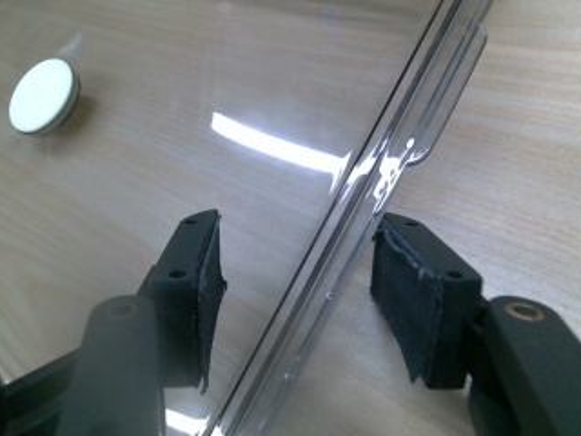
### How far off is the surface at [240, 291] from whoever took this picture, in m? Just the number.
0.12

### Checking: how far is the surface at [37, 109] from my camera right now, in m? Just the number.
0.16

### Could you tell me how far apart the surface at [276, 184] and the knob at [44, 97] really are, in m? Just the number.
0.12

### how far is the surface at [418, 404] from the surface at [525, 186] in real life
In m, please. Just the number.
0.06

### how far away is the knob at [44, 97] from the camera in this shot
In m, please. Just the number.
0.16

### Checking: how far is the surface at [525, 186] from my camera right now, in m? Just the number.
0.11

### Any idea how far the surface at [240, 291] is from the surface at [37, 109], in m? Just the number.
0.12

